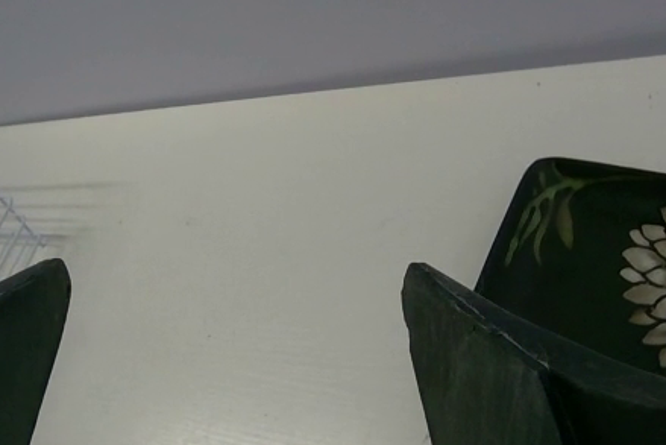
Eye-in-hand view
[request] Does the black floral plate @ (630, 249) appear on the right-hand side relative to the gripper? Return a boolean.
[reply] true
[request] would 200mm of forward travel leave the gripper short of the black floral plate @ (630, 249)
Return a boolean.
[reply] false
